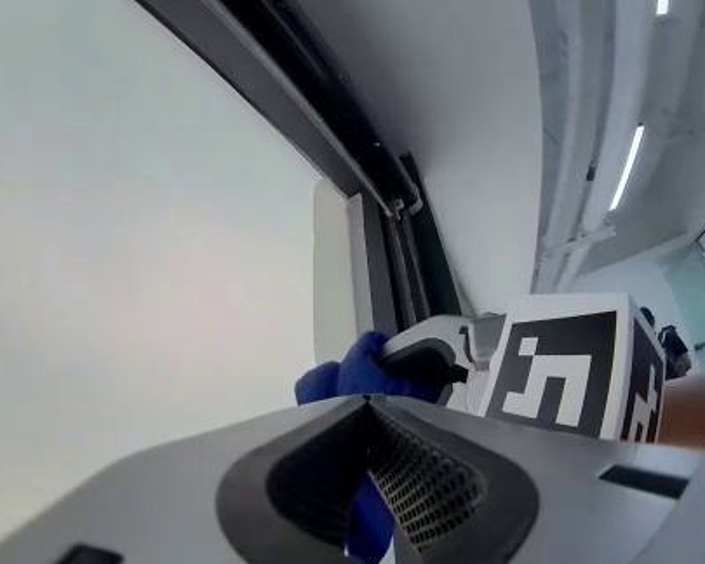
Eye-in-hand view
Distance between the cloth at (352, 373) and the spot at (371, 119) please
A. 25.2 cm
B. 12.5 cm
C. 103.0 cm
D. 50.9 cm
A. 25.2 cm

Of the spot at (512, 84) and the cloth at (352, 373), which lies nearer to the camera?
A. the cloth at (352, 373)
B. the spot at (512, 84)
A. the cloth at (352, 373)

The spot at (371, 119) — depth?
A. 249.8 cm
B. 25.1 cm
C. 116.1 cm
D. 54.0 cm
B. 25.1 cm

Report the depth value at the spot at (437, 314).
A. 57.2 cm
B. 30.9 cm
B. 30.9 cm

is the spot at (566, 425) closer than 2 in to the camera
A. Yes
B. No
B. No

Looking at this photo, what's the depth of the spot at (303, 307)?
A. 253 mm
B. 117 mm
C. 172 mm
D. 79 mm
A. 253 mm

